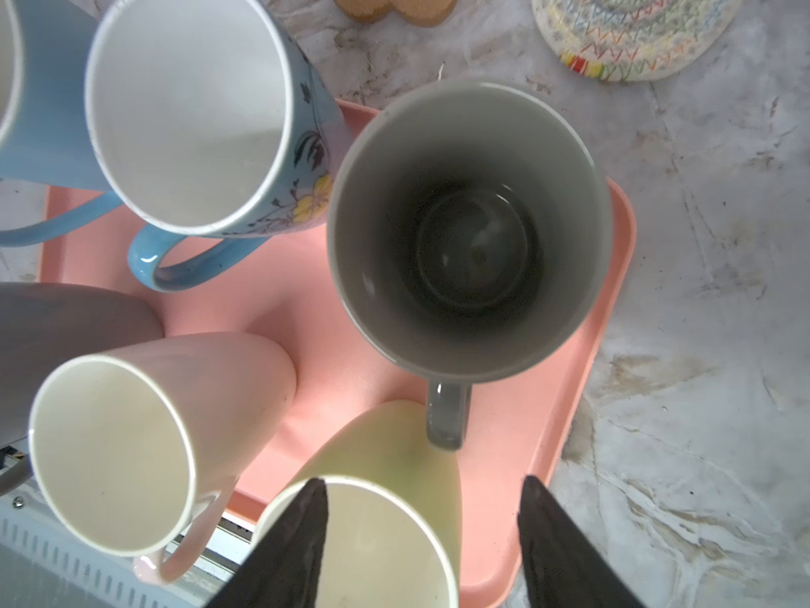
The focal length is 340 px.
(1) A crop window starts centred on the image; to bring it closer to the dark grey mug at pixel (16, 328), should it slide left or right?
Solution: left
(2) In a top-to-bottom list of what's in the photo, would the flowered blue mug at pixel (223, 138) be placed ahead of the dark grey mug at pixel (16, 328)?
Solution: yes
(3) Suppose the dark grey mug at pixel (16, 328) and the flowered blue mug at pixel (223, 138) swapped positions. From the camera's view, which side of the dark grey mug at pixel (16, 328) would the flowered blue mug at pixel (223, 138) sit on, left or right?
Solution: left
